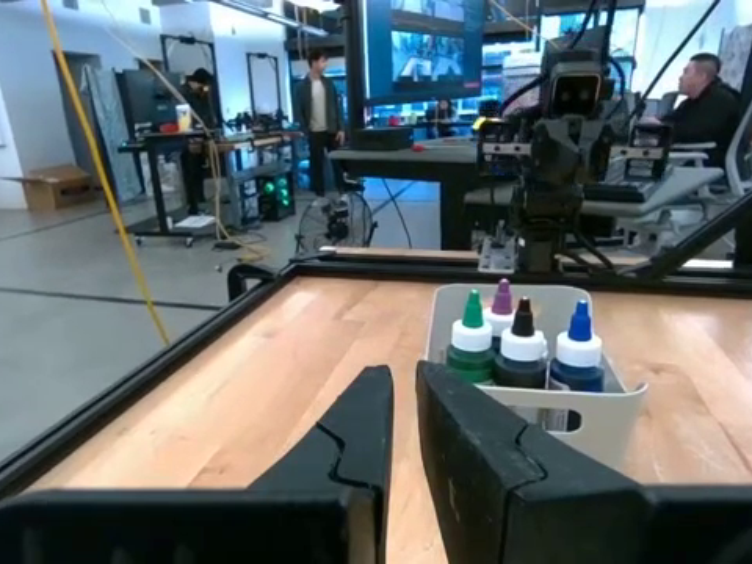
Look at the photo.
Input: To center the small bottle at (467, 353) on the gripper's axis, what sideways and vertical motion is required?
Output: 68 mm right, then 104 mm down.
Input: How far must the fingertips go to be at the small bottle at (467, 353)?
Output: 246 mm.
